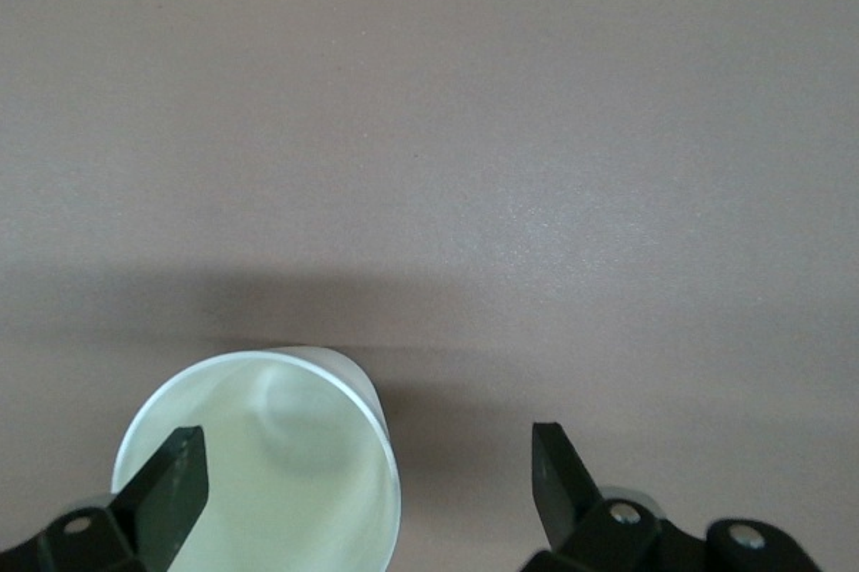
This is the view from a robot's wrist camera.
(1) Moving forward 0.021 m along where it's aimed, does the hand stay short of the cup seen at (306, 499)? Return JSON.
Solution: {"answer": true}
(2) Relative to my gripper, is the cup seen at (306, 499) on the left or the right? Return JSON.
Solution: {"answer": "left"}
